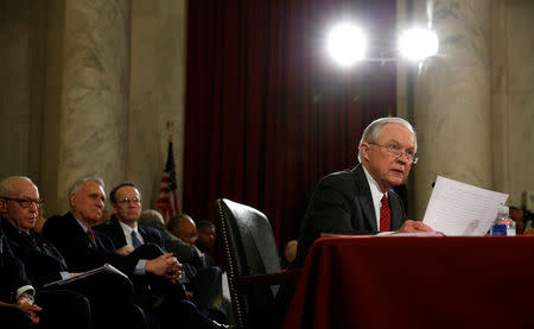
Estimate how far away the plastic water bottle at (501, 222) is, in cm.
299.8
